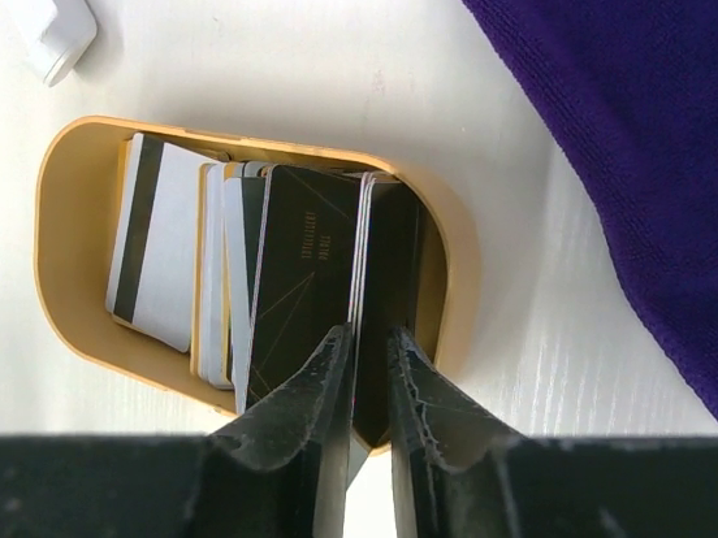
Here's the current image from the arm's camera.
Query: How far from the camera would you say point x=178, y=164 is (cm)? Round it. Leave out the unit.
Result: 23
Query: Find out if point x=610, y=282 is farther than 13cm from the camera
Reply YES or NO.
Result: YES
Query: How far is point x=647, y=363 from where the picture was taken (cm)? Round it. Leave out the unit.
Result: 18
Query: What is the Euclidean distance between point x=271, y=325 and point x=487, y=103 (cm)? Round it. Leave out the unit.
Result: 11
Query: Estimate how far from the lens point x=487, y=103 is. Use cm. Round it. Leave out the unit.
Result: 20
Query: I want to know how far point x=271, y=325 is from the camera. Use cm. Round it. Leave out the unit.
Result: 16
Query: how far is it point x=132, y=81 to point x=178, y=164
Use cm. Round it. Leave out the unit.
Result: 7
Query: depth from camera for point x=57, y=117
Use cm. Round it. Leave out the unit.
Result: 30
